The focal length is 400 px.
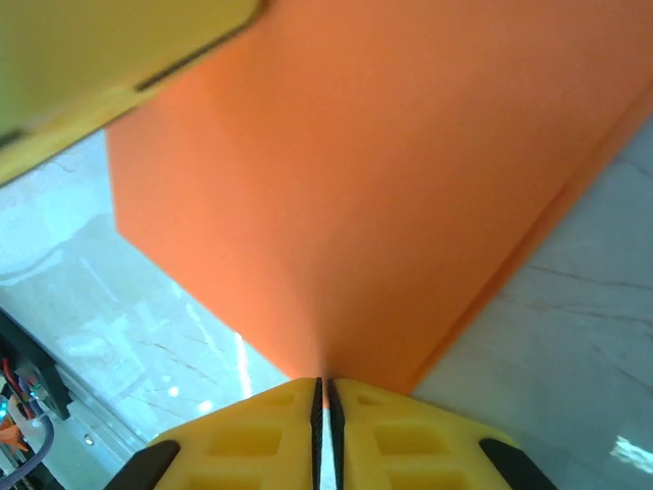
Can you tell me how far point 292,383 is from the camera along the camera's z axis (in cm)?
8.4

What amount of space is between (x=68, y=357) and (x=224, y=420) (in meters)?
0.224

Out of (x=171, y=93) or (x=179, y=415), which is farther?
(x=179, y=415)

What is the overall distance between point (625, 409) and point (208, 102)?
3.24 inches

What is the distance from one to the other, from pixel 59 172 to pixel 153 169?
5.6 centimetres

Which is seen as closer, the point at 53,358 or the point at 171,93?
the point at 171,93

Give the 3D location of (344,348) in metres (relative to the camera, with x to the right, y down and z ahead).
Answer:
(0.005, 0.021, 0.084)

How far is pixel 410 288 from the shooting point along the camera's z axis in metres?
0.067

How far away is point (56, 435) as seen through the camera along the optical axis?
0.415 m

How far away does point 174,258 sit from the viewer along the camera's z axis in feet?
0.359

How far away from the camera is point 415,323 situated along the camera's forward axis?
6.9cm

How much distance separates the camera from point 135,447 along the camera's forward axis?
24.8 centimetres

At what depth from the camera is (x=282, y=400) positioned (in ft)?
0.258

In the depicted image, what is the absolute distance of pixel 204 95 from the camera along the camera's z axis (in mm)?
74

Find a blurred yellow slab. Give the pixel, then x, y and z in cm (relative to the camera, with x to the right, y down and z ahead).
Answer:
(113, 61), at (-2.1, -1.8, 4.0)

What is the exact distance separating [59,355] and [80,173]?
190mm

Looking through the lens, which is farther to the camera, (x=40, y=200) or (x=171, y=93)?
(x=40, y=200)

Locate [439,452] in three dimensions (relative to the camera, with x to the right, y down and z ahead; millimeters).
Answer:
(19, 33, 64)
